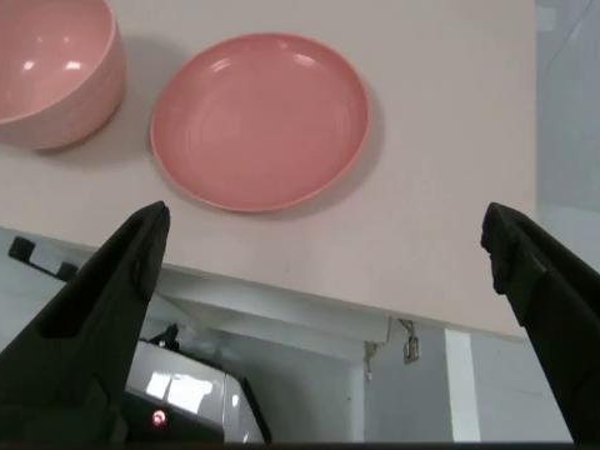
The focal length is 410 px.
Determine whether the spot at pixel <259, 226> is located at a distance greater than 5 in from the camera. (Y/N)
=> Y
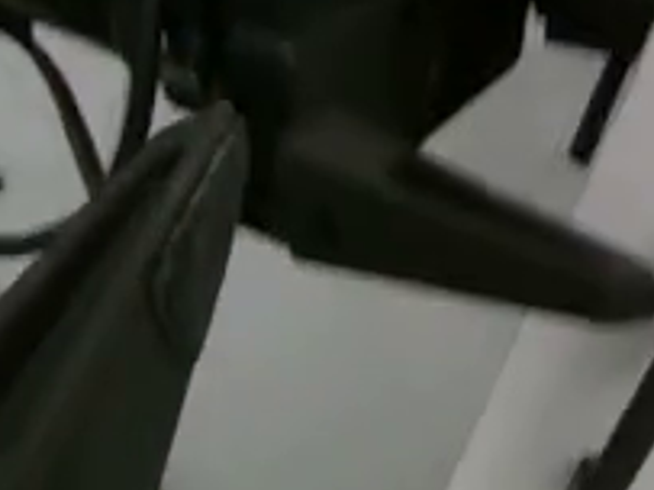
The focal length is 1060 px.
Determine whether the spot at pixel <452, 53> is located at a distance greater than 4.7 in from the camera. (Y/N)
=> Y
